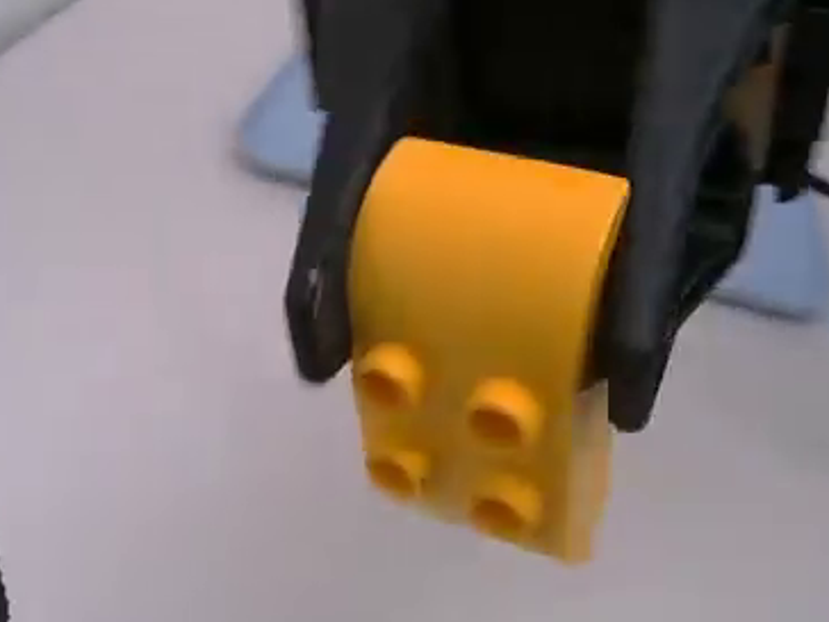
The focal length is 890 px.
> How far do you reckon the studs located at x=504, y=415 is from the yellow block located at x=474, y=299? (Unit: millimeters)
Best guess: 14 millimeters.
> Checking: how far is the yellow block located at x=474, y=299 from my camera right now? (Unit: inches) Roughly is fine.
4 inches or so.
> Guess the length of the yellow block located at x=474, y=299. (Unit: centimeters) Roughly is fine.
Maybe 5 centimeters.
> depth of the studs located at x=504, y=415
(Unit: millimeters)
Approximately 103 millimeters.
